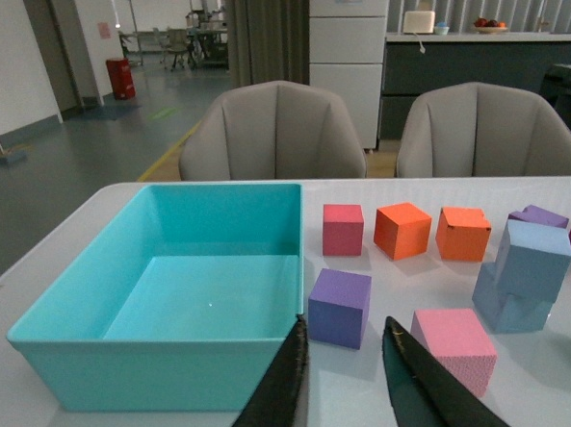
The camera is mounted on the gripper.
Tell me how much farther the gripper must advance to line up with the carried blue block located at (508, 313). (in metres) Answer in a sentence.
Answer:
The axial distance from the jaws to the carried blue block located at (508, 313) is 0.246 m.
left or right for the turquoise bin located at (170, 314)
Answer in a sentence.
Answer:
Measured against the claw, the turquoise bin located at (170, 314) lies left.
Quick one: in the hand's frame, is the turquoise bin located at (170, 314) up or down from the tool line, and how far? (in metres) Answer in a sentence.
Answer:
The TCP, moving up or down in the gripper's own frame to center on the turquoise bin located at (170, 314), needs to go 0.251 m down.
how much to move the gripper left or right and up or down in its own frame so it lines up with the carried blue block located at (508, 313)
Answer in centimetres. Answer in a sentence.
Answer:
The in-plane displacement from the gripper axis to the carried blue block located at (508, 313) amounts to 22.3 cm right and 21.6 cm down.
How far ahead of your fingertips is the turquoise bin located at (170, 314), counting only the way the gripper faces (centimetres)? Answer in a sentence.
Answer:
The approach depth from the fingertips to the turquoise bin located at (170, 314) is about 28.3 cm.
